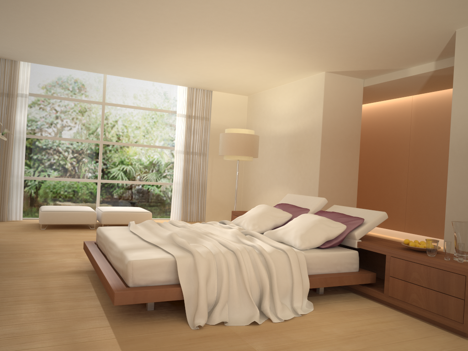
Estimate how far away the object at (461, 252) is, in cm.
334.0
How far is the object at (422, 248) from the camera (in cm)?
379.7
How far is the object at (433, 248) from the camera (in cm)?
354.3
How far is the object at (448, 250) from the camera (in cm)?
340.1
